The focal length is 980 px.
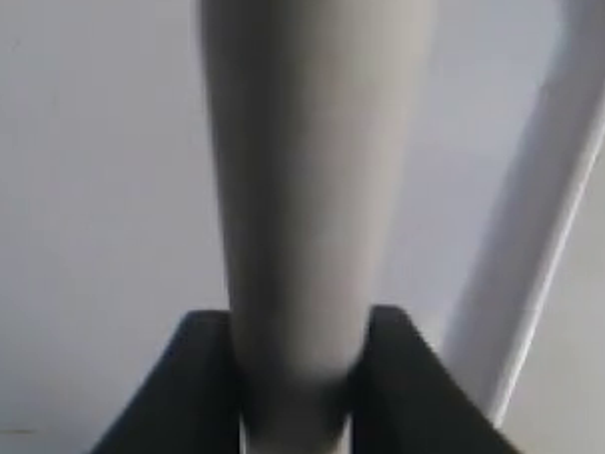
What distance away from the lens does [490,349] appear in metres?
0.28

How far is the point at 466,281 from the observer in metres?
0.28

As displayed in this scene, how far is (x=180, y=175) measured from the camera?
25.8cm

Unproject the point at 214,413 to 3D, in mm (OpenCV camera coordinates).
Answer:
(-8, 17, 94)

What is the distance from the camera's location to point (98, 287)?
0.817 ft

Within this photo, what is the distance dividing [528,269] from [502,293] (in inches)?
0.40

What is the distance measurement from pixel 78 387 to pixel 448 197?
112 mm

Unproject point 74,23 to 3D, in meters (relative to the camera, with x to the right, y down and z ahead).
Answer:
(-0.059, -0.053, 0.252)

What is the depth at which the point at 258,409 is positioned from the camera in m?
0.11

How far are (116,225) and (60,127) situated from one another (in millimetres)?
29

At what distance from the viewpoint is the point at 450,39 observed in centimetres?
28.5

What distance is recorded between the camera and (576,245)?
29.4 cm

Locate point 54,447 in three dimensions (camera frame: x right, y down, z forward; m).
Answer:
(-0.059, 0.052, 0.244)

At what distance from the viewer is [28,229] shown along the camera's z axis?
24.4cm

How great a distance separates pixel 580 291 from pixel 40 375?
0.505 ft

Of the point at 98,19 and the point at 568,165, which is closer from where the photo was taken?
the point at 98,19

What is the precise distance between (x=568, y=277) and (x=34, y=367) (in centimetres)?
15.2

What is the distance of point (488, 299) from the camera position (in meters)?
0.28
